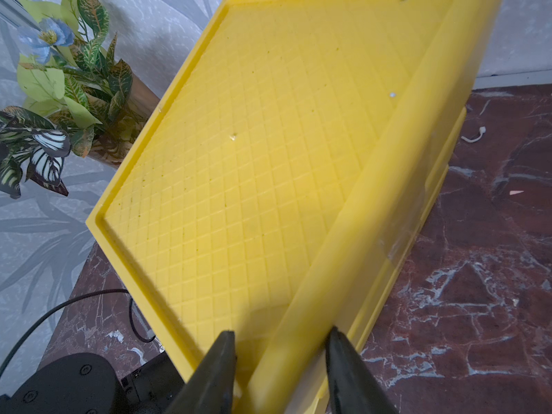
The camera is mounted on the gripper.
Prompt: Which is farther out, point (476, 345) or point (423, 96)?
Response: point (476, 345)

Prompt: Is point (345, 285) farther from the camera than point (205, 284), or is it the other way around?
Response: point (205, 284)

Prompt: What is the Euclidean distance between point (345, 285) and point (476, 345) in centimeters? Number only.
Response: 24.4

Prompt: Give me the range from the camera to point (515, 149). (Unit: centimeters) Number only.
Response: 25.9

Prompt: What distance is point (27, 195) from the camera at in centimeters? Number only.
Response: 52.5

